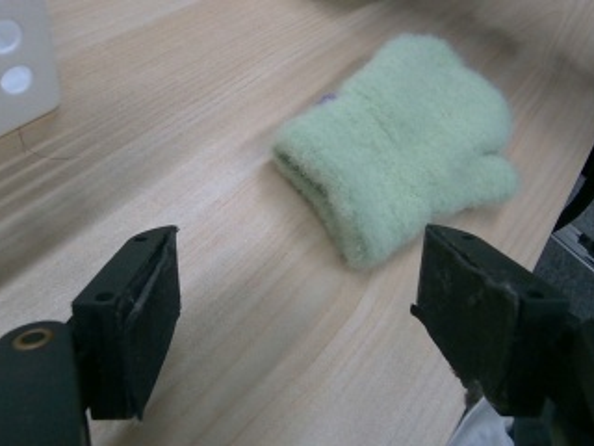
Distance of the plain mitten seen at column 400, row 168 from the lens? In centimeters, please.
15.0 centimeters
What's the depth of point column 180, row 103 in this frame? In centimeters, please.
15.4 centimeters
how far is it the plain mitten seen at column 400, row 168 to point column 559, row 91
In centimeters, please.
16.9 centimeters
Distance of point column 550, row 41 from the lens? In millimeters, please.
278 millimeters
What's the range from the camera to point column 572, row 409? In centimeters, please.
6.4 centimeters
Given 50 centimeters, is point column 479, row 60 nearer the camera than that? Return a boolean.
True
